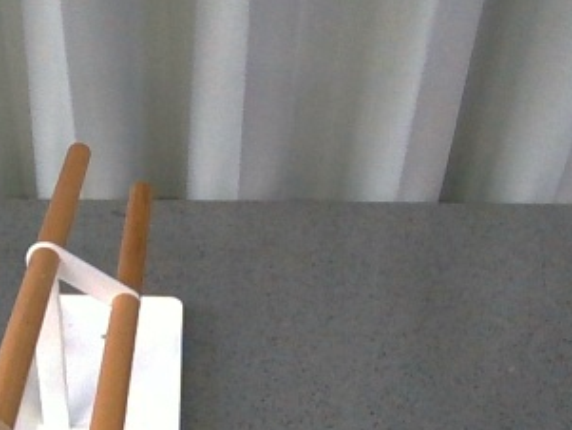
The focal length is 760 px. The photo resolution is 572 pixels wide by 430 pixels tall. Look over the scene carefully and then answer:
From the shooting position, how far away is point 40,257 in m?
0.37

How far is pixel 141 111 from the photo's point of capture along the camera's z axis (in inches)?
26.78

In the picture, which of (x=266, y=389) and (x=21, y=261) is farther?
(x=21, y=261)

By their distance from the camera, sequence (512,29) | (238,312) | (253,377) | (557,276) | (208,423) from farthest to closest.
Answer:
(512,29), (557,276), (238,312), (253,377), (208,423)

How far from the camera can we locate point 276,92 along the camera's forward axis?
675 mm

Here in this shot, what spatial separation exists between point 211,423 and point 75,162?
182 mm

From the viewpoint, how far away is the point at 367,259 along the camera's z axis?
65.5cm

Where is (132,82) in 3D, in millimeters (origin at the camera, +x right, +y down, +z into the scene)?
(-136, -116, 660)

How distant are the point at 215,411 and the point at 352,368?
0.10 meters

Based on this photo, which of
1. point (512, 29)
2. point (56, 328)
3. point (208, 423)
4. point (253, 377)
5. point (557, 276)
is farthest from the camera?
point (512, 29)

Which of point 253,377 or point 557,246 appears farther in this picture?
point 557,246

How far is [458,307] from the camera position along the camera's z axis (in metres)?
0.61

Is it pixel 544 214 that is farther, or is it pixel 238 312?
pixel 544 214

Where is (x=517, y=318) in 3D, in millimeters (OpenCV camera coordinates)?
(177, 80, 602)

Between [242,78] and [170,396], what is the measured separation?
28.5 cm

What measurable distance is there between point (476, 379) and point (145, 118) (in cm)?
36.2

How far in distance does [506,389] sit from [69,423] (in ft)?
0.96

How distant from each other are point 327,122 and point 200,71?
144mm

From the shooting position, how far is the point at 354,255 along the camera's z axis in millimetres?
656

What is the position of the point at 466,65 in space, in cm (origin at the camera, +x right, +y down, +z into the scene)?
(15.8, -13.2, 69.4)

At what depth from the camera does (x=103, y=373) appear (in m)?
0.35

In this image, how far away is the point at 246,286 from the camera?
60.4 cm

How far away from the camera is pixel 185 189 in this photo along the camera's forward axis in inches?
28.69
